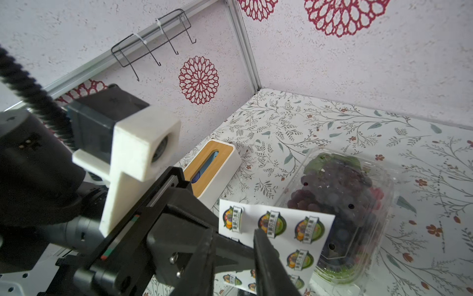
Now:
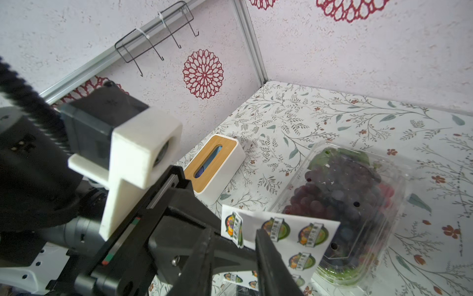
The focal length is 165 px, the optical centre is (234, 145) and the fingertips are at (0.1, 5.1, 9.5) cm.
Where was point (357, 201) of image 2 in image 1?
[352, 203]
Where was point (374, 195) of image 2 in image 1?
[366, 197]
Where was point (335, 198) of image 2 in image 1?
[331, 201]
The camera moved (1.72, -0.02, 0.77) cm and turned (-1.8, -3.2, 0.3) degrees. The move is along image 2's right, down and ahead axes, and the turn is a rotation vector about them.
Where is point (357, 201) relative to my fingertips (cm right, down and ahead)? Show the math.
Match in image 1: (352, 203)
Lens distortion: small
Without the rotation = (352, 203) rotated by (1.8, 3.2, -0.3) degrees = (365, 199)
Parallax in x = 365 − 357 = 8 px, too small to triangulate
Depth by eye ≈ 23.8 cm
Right of the camera ≈ 17.8 cm
Down from the camera ≈ 7.6 cm
Offset = (right, down, depth) − fingertips = (17.8, 7.6, 23.8) − (0.1, 5.1, 9.5) = (17.7, 2.5, 14.3) cm
If I closed now, would that point be between the fingertips? no
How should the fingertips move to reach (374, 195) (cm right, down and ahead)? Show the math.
Match in image 1: (366, 197)
Lens distortion: small
Without the rotation = (366, 197) rotated by (1.8, 3.2, -0.3) degrees = (381, 193)
Parallax in x = 381 − 374 = 7 px, too small to triangulate
Depth by eye ≈ 23.9 cm
Right of the camera ≈ 20.2 cm
Down from the camera ≈ 6.8 cm
Offset = (right, down, depth) − fingertips = (20.2, 6.8, 23.9) − (0.1, 5.1, 9.5) = (20.1, 1.7, 14.4) cm
If I closed now, would that point be between the fingertips? no
